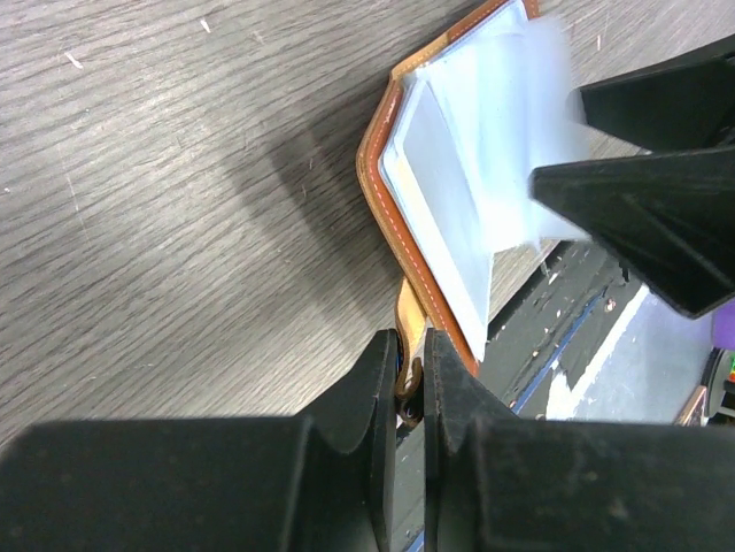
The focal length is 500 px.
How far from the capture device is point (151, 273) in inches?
5.55

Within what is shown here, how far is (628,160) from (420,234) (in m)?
0.08

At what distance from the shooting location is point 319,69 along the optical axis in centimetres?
16.4

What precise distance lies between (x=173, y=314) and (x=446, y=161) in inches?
4.21

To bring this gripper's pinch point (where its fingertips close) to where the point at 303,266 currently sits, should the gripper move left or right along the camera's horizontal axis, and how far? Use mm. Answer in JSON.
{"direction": "left", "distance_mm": 33}

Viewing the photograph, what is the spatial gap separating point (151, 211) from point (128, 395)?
2.00 inches

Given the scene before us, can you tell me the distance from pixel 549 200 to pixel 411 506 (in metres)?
0.16

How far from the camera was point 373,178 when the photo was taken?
13.9 cm

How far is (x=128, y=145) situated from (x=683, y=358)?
2.100 ft

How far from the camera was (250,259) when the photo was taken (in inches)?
6.30

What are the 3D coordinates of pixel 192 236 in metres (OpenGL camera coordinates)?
(-0.049, 0.011, -0.146)

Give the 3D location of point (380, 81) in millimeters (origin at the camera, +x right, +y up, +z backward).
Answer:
(5, 72, -182)

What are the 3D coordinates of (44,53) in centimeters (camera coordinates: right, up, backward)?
(-7.1, 5.0, -11.7)

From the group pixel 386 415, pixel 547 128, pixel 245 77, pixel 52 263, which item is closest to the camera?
pixel 386 415

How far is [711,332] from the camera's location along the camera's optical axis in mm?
656

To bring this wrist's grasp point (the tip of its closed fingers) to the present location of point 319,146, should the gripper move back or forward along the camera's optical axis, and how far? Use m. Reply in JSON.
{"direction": "forward", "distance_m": 0.021}

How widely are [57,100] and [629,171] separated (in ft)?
0.54

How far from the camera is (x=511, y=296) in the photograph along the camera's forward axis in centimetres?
27.4

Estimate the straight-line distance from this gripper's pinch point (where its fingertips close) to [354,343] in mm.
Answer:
51

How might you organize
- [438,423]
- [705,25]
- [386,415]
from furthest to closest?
[705,25]
[386,415]
[438,423]

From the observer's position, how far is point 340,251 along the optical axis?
18.4 centimetres

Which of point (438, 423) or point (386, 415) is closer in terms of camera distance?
point (438, 423)

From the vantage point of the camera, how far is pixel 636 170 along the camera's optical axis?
15.8 centimetres

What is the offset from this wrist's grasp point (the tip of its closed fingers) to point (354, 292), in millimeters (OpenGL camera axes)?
(-16, 12, -43)

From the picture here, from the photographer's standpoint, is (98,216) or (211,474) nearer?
(211,474)

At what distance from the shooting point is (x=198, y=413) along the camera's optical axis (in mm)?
158
